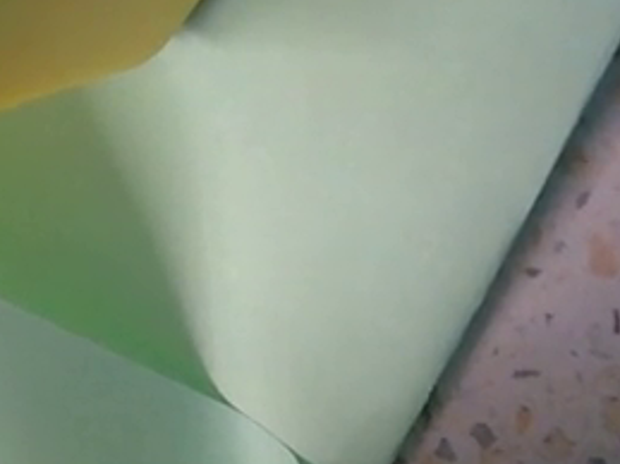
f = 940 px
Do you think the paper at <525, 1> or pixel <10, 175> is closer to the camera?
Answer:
Closer: the paper at <525, 1>
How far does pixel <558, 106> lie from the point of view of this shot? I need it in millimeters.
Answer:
78 millimeters or so.
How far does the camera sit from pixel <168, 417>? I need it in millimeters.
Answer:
96 millimeters from the camera.
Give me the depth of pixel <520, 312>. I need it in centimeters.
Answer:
The camera is 8.2 centimeters from pixel <520, 312>.
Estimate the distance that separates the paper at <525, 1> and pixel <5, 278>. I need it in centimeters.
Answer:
Around 6.1 centimeters.
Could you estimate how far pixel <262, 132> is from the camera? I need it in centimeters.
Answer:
Looks like 8.7 centimeters.
